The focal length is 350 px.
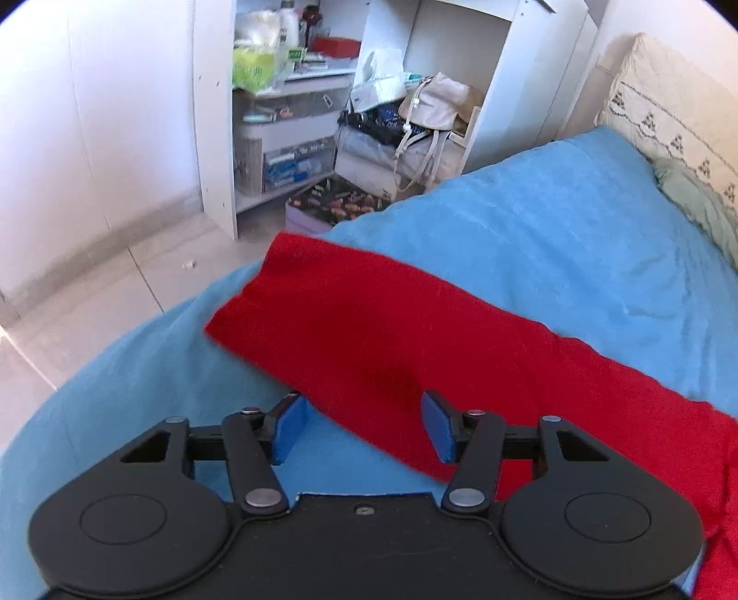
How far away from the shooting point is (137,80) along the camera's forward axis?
1.608ft

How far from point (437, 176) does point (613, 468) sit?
788 millimetres

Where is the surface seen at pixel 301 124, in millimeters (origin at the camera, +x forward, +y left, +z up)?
(689, 152, 460)

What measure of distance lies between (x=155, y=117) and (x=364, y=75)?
1.722 ft

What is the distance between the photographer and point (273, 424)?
0.336 feet

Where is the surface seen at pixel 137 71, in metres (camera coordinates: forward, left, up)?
(0.473, 0.510, 0.560)

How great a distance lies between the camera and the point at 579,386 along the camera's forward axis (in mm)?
185

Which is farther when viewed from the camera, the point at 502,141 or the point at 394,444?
the point at 502,141

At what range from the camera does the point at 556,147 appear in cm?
49.4

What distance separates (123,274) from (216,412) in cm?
86.3

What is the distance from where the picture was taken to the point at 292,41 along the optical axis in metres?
0.55

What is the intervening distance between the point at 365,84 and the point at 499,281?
72.7 centimetres

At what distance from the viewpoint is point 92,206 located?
2.081ft

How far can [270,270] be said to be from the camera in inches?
7.99

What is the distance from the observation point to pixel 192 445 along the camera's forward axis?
0.289 feet

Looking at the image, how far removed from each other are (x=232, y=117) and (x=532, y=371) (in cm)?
74.7

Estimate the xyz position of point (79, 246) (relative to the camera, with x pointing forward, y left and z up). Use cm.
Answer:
(67.2, 78.6, 21.0)

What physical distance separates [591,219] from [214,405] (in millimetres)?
442

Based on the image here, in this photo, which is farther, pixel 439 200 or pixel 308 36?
pixel 308 36

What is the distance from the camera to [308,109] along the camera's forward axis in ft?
2.19

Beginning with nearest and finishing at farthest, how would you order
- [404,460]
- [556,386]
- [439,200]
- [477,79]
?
[404,460] < [556,386] < [439,200] < [477,79]

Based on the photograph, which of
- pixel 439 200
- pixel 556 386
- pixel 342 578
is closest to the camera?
pixel 342 578

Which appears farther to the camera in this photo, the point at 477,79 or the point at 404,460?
the point at 477,79
